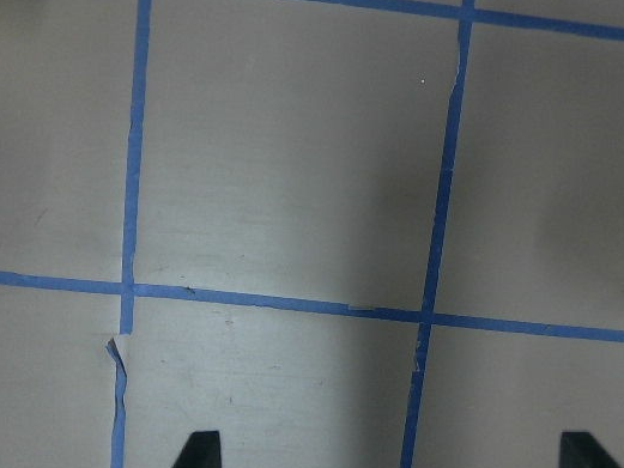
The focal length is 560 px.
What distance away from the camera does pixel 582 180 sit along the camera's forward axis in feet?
1.41

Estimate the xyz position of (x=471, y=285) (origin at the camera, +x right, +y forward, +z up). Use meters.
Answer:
(0.129, 0.442, -0.042)

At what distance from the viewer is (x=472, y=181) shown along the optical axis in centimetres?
43.2

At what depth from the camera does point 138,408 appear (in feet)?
1.51

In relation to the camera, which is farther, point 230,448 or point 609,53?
point 230,448

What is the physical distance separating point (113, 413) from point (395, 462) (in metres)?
0.24

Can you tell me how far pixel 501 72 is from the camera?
1.382 ft

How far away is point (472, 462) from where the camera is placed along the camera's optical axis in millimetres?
461

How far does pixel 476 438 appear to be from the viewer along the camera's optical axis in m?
0.46

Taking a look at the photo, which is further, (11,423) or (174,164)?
(11,423)

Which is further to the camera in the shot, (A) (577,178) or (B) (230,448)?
(B) (230,448)

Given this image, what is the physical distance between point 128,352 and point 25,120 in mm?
196

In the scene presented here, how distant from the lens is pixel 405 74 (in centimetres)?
42.3

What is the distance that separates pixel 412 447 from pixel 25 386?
1.055ft

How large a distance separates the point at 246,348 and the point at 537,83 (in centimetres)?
31.0

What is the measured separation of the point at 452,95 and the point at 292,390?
0.27 metres

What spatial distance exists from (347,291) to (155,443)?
205mm

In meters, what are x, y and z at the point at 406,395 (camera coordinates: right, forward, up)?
(0.078, 0.455, -0.134)

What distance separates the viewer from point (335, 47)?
1.385 ft

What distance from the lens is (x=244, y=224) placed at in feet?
1.45

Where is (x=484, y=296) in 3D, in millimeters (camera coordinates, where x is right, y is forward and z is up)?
(140, 443, -51)
